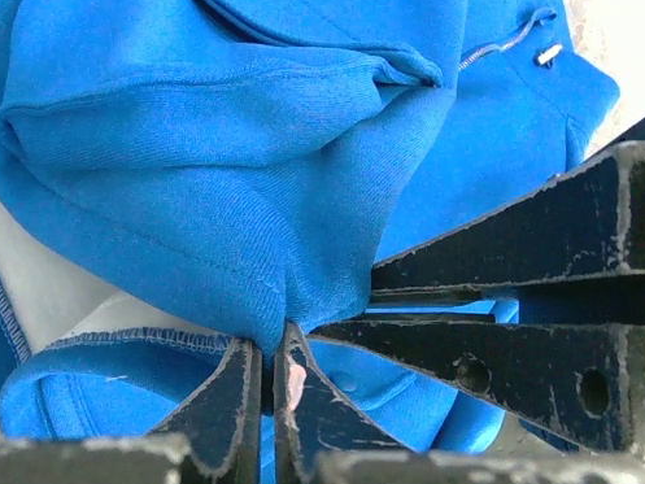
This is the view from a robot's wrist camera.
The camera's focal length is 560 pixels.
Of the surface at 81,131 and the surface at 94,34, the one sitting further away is the surface at 94,34.
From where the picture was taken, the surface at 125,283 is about 16.1 centimeters away.
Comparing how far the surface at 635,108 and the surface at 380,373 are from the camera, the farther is the surface at 635,108.
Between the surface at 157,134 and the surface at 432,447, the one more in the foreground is the surface at 157,134.
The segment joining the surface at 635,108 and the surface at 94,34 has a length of 66.3 centimeters.
